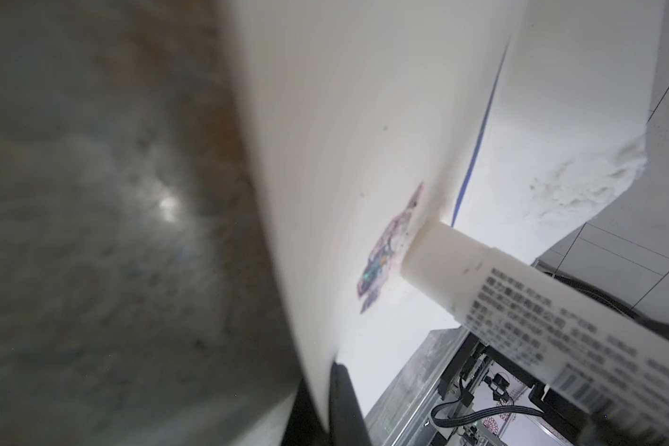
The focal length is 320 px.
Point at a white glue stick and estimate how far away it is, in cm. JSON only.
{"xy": [518, 302], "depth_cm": 8.8}
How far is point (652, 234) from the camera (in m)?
0.507
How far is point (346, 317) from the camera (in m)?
0.091
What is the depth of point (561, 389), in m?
0.082
